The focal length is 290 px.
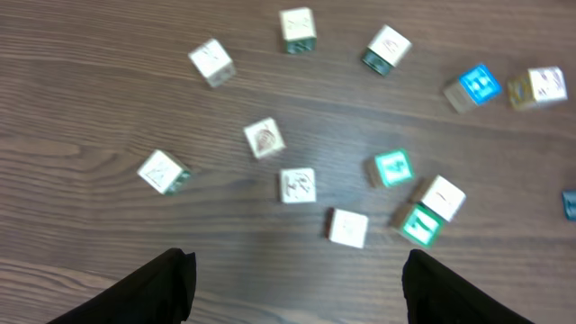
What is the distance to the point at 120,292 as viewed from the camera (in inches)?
2.49

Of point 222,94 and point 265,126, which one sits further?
point 222,94

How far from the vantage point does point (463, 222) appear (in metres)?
0.296

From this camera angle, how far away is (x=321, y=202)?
0.297 meters

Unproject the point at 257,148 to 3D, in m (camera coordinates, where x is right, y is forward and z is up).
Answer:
(-0.029, 0.272, 0.013)

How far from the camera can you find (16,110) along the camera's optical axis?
1.004 ft

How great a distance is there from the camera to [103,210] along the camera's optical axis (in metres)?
0.295

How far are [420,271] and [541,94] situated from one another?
301mm

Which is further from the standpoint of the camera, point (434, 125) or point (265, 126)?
point (434, 125)

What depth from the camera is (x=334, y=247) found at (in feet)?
0.960

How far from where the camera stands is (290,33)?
11.19 inches

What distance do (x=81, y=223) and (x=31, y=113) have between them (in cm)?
13.0

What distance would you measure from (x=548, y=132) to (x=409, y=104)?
151 millimetres

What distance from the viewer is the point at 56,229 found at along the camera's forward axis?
293 mm

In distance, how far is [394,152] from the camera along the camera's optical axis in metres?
0.272

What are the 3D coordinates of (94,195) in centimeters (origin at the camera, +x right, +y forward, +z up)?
(-20.0, 29.7, -3.4)

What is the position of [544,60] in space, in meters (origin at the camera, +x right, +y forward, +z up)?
(0.278, 0.315, 0.111)

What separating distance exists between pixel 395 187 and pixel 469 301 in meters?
0.249

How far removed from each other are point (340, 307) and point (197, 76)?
10.99 inches

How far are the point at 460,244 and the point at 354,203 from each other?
4.51 inches

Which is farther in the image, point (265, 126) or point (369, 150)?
point (369, 150)
